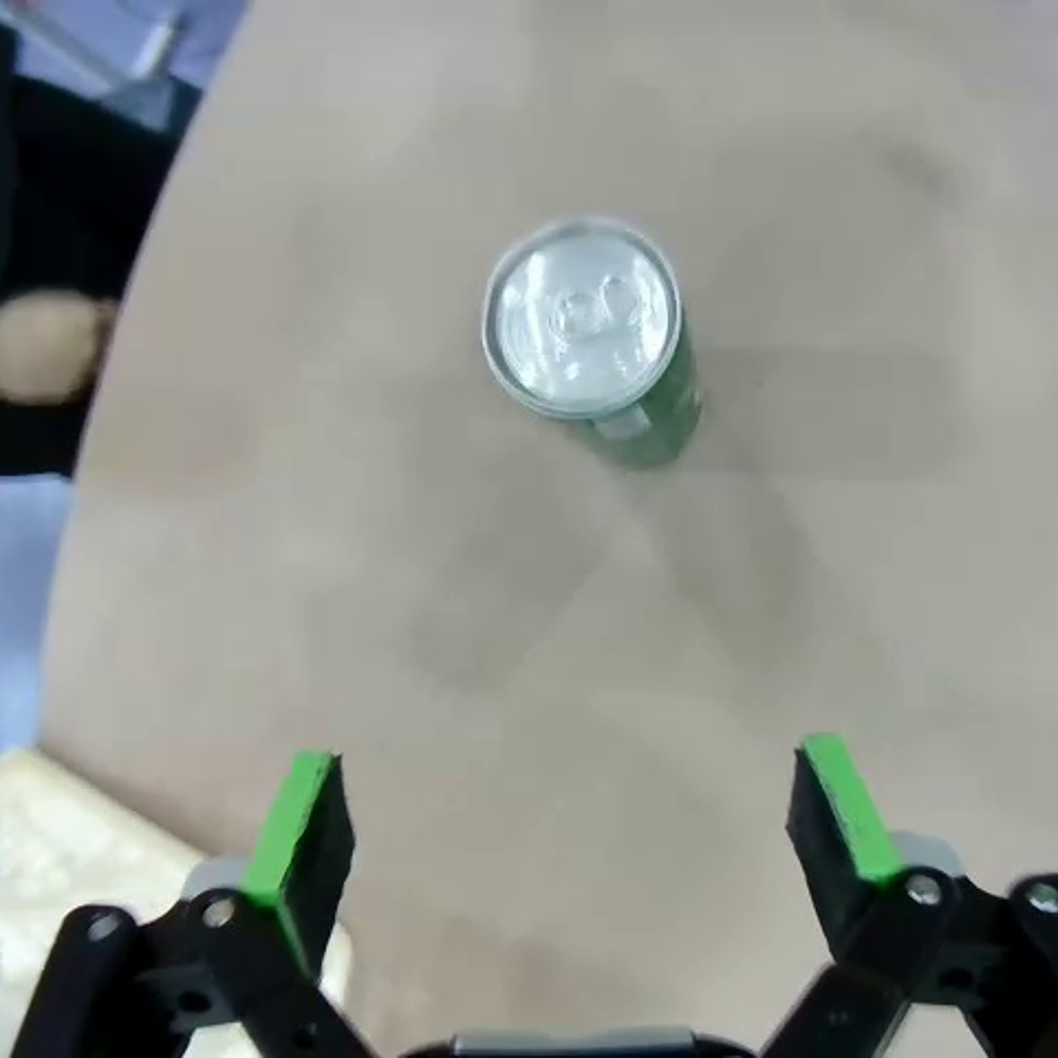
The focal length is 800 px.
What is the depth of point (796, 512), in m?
0.31
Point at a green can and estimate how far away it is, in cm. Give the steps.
Pixel: (585, 331)
Endpoints: (557, 420), (647, 240)
Size in the image = √((647 − 557)² + (420 − 240)²) = 201 px
Real size ≈ 5.3 cm
Distance from the camera = focal length × real size / size in the image = 800 × 5.3 / 201 = 21.1 cm
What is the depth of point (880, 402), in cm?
30.3
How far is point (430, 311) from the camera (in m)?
0.35
